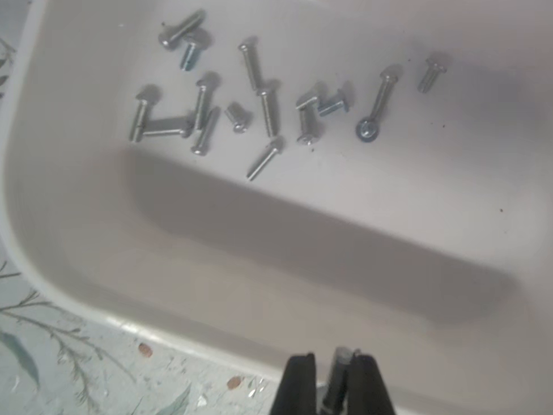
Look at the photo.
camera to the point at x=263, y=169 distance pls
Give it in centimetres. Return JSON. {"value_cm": 20.3}
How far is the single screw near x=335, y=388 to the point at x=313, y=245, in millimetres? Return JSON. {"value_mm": 108}
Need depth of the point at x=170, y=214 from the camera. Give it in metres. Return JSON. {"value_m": 0.213}
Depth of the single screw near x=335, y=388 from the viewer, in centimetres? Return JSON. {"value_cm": 10.1}
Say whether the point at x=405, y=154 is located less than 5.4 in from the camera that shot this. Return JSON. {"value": false}
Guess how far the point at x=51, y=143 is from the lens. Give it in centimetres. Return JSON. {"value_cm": 16.6}
